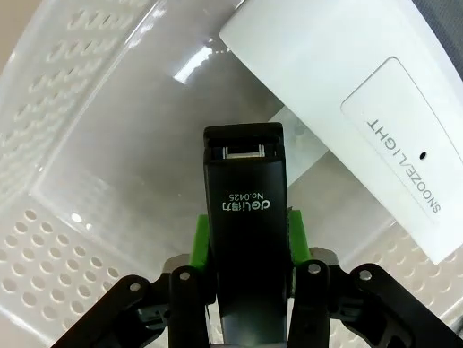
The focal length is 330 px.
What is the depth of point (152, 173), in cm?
16.9
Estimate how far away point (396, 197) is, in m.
0.104
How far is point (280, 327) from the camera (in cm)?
11.3
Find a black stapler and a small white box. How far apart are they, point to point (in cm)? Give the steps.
Black stapler: at (243, 214), depth ≈ 10.8 cm
Small white box: at (359, 79), depth ≈ 8.7 cm
Offset in the image plane ≈ 5.4 cm
Depth offset = 10.8 - 8.7 = 2.1 cm
Distance = √(offset in the image plane² + depth offset²) = √(5.4² + 2.1²) = 5.8 cm
